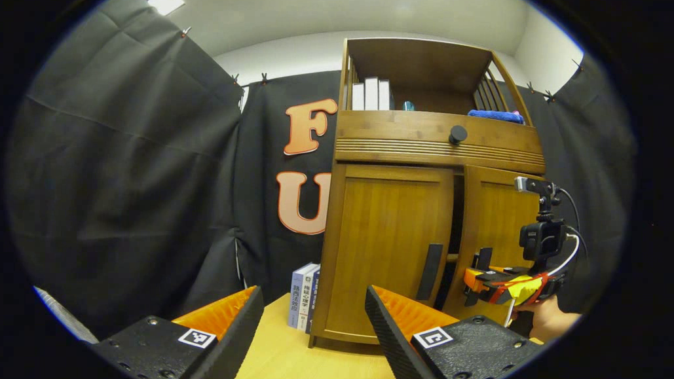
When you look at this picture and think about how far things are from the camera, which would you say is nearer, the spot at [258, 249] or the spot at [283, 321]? The spot at [283, 321]
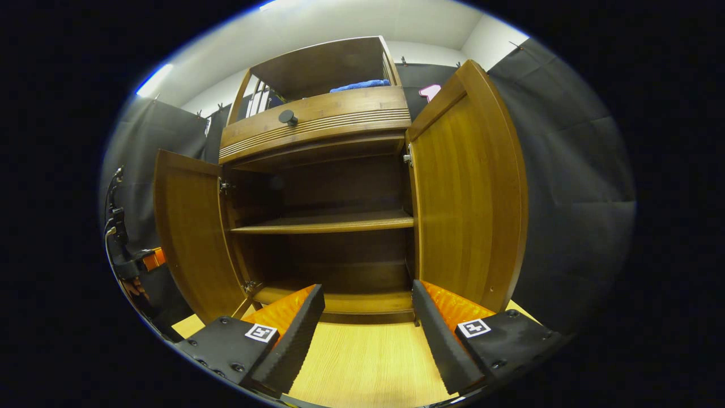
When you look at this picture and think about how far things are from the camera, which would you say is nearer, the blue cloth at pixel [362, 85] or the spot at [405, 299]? The blue cloth at pixel [362, 85]
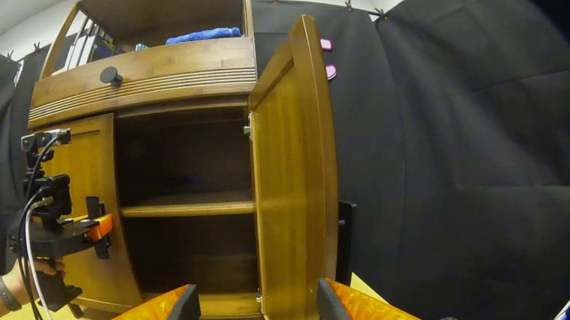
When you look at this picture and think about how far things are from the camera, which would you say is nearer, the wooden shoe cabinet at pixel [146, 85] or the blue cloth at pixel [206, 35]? The wooden shoe cabinet
